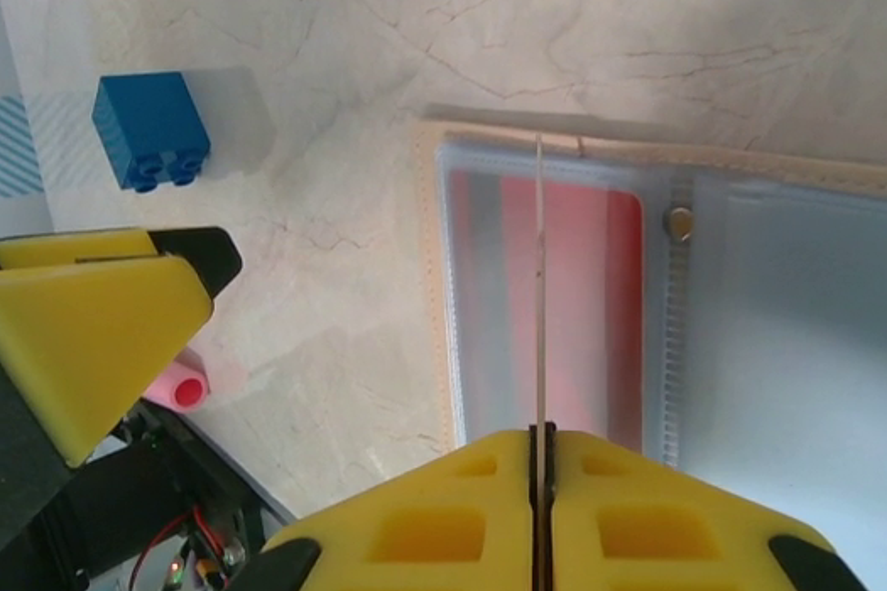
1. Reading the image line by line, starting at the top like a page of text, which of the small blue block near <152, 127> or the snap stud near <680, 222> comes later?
the snap stud
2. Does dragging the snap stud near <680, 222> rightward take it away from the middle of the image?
yes
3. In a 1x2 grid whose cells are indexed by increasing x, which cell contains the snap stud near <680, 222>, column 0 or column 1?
column 1
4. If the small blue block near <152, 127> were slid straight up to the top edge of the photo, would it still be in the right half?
no
